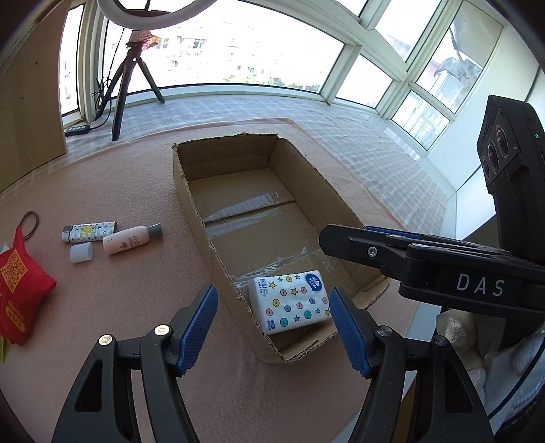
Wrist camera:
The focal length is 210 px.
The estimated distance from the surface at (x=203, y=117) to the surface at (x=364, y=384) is 559 mm.
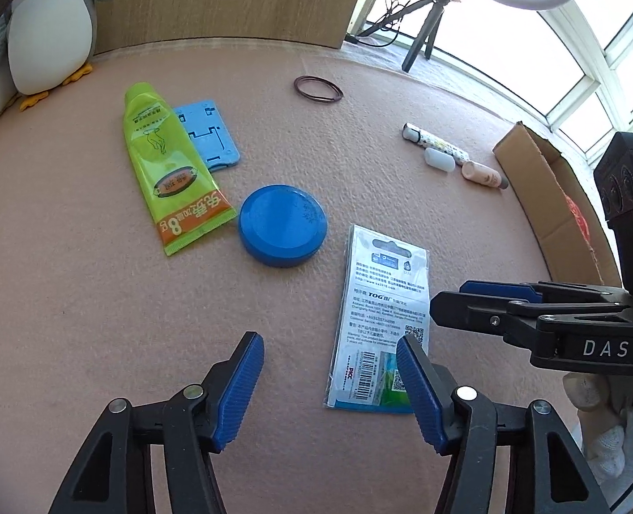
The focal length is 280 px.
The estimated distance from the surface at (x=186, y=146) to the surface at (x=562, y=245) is 370 mm.
